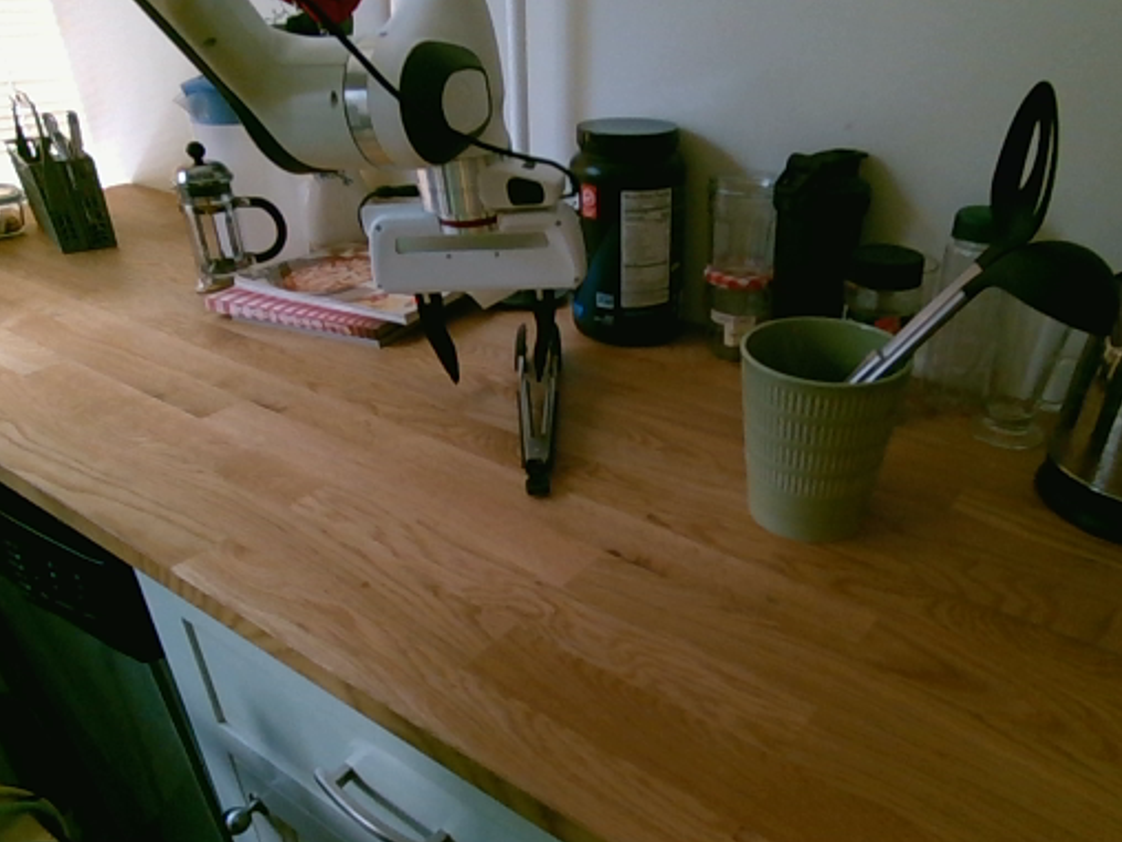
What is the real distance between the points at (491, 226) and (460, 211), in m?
0.035
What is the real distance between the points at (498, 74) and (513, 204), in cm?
10.3
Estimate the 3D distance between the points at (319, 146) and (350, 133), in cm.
3.3
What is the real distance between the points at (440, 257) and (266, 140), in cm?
17.8
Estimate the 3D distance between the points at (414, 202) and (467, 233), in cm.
5.6
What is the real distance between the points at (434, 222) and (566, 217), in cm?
12.1
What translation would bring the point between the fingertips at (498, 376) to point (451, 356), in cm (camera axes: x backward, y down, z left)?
2.0, -1.7, 4.3
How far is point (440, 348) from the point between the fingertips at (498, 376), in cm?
6.3
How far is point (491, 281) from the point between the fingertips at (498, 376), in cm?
10.7
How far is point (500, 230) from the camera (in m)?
0.777
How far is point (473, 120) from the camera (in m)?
0.664
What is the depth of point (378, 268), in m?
0.802
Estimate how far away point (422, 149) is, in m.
0.636
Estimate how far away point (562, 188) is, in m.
0.756
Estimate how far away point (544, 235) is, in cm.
77.6
